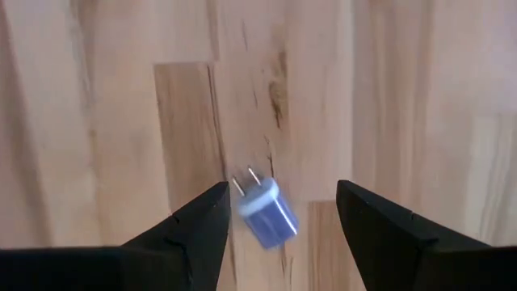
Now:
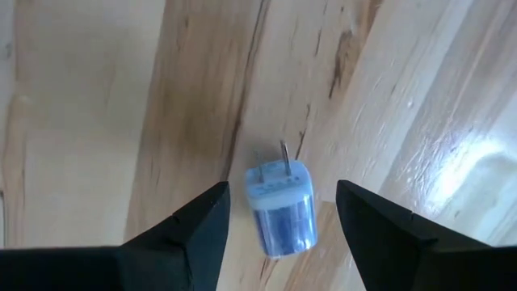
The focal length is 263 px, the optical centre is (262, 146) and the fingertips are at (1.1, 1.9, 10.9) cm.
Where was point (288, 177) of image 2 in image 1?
[260, 187]
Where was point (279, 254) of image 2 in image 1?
[270, 245]
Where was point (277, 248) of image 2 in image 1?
[267, 241]
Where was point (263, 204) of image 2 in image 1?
[248, 211]
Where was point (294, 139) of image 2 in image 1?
[265, 163]
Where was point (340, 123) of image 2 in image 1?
[295, 144]
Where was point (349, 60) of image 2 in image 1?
[281, 98]
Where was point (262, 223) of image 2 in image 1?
[251, 226]
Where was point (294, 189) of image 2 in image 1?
[264, 195]
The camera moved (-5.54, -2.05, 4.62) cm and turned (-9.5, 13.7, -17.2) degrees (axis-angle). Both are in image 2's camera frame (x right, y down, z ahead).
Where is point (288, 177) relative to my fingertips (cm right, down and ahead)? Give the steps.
Match in image 1: (260, 187)
Lens distortion: small
Corrected for the turn = (260, 187) rotated by (9.5, -13.7, 17.2) degrees = (191, 132)
Parallax in x = 191 - 288 = -97 px
Pixels from centre = 191 - 262 = -71 px
Depth = (focal length × move right - pixels from centre × move ahead) / parallax = (263 × (-5.54) - (-71) × 4.62) / (-97) = (-1457.02 - (-328.02)) / (-97) = -1129 / (-97) = 11.6 cm
Right of the camera = (x - centre x) × depth / focal length = (288 - 262) × 11.6 / 263 = 1.1 cm
Down from the camera = (y - centre y) × depth / focal length = (177 - 146) × 11.6 / 263 = 1.4 cm
From the fingertips = (right, down, depth) - fingertips = (1.1, 1.4, 11.6) - (1.1, 1.9, 10.9) = (0.0, -0.5, 0.7) cm
Between the fingers? maybe
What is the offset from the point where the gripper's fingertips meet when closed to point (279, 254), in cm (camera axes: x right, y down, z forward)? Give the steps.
Match in image 1: (270, 245)
Lens distortion: small
Corrected for the turn = (270, 245) rotated by (9.5, -13.7, 17.2) degrees = (185, 189)
Parallax in x = 185 - 279 = -94 px
Pixels from centre = 185 - 262 = -77 px
Depth = (focal length × move right - pixels from centre × move ahead) / parallax = (263 × (-5.54) - (-77) × 4.62) / (-94) = (-1457.02 - (-355.74)) / (-94) = -1101.28 / (-94) = 11.7 cm
Right of the camera = (x - centre x) × depth / focal length = (279 - 262) × 11.7 / 263 = 0.8 cm
Down from the camera = (y - centre y) × depth / focal length = (254 - 146) × 11.7 / 263 = 4.8 cm
From the fingertips = (right, down, depth) - fingertips = (0.8, 4.8, 11.7) - (1.1, 1.9, 10.9) = (-0.3, 2.9, 0.8) cm
Between the fingers? no
